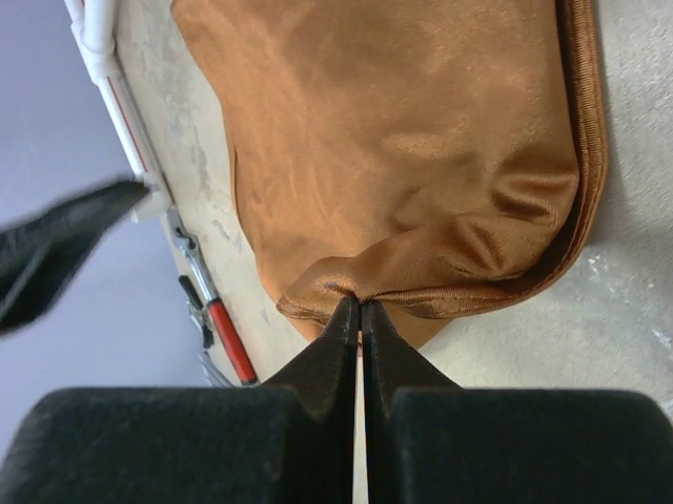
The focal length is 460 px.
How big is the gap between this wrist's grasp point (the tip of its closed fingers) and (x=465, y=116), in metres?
0.072

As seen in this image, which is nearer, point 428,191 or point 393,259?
point 393,259

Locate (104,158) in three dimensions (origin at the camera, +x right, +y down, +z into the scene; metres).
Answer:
(-0.333, -0.135, 0.679)

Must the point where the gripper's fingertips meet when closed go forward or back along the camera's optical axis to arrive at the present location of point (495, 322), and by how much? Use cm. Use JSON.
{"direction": "forward", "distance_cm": 2.7}

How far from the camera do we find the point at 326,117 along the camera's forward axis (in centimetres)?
21.7

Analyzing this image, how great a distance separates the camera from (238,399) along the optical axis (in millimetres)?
34

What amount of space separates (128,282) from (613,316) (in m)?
0.711

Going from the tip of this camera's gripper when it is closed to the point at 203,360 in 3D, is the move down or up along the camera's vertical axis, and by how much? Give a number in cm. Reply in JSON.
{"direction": "down", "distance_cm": 17.0}

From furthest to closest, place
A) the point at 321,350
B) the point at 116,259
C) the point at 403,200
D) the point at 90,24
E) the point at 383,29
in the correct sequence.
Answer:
the point at 116,259 → the point at 90,24 → the point at 403,200 → the point at 383,29 → the point at 321,350

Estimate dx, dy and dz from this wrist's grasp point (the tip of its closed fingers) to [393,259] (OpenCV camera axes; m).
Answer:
(0.010, -0.015, -0.005)

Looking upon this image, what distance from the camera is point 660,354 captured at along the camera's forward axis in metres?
0.124

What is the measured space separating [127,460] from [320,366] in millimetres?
57

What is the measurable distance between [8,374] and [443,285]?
2.376ft

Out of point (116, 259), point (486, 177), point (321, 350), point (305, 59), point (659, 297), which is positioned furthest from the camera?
point (116, 259)

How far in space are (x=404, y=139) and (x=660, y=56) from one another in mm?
91

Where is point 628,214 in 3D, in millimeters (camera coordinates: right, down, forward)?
(80, -10, 119)

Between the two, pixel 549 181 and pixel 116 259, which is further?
pixel 116 259

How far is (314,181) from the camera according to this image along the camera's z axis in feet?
0.814

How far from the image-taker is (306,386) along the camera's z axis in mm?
77

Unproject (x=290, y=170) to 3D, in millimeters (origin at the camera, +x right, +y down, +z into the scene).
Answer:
(-26, -47, 270)

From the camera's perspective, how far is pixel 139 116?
0.559 metres

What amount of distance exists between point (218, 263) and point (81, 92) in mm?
361

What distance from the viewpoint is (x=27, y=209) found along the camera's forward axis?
0.640 meters

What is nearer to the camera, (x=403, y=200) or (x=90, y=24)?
(x=403, y=200)

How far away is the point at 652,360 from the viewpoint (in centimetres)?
12.7

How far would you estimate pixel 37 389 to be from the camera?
67.5 cm

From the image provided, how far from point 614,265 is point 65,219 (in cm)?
17.1
